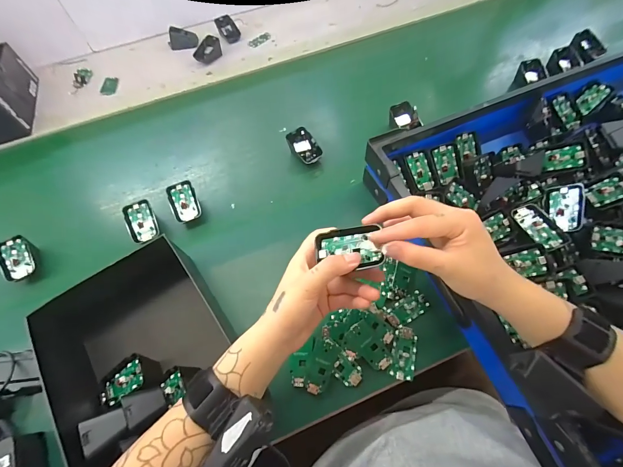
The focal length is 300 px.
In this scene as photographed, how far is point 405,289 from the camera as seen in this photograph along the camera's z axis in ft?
1.41

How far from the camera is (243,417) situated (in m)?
0.23

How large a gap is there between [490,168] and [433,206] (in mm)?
267

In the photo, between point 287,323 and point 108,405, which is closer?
point 287,323

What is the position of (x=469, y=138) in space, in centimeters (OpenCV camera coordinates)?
(26.2, -15.8, 49.9)

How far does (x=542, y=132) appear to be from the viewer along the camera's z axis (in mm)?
509

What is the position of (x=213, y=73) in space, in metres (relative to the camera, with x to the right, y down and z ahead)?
(-0.235, -0.382, 0.722)

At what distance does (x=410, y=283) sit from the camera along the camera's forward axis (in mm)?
434

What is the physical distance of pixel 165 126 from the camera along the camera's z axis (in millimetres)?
648

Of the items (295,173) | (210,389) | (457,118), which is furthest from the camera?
(295,173)

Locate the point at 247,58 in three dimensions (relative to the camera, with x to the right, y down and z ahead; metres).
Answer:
(-0.158, -0.431, 0.741)

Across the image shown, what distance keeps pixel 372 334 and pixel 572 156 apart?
40.2 cm

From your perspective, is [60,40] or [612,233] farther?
[60,40]

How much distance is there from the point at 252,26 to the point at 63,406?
2.891ft

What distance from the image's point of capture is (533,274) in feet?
1.21

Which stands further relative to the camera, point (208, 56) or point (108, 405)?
point (208, 56)

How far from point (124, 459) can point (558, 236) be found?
0.53m

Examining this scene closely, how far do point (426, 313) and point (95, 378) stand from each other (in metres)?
0.44

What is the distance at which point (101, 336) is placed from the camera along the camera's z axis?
40.0 cm

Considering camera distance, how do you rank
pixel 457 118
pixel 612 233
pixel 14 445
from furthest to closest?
1. pixel 457 118
2. pixel 612 233
3. pixel 14 445

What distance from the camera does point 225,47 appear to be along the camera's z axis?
0.78 metres

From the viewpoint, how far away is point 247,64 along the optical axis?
2.385 ft

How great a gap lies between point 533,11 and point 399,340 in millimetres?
1209
